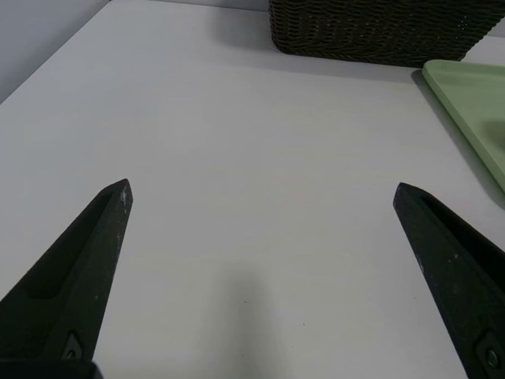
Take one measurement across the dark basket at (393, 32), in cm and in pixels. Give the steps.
Physical size: about 24.3 cm
Opposite edges: (271, 33), (486, 33)
Apparent size = 486 - 271 = 215 px
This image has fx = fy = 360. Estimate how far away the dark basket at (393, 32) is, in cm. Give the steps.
Depth = focal length * physical size / apparent size = 360 * 24.3 / 215 = 40.7 cm
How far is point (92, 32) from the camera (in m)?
0.450
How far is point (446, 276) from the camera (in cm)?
9.4
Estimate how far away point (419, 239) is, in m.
0.107
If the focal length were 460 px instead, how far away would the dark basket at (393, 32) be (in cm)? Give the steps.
Depth = focal length * physical size / apparent size = 460 * 24.3 / 215 = 52.0 cm
